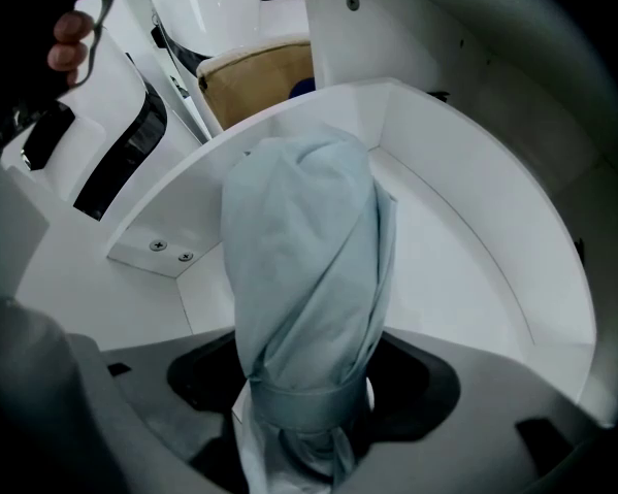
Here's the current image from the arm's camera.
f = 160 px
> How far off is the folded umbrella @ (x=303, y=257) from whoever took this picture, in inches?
About 2.8 in from the camera.
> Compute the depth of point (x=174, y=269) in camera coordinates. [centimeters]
Its depth is about 12.9 cm.
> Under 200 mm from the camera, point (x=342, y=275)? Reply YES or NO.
YES
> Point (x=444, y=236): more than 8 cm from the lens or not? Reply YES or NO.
YES
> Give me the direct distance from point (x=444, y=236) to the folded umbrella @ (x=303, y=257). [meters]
~0.138 m
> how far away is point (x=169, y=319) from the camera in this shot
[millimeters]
Around 105 mm.
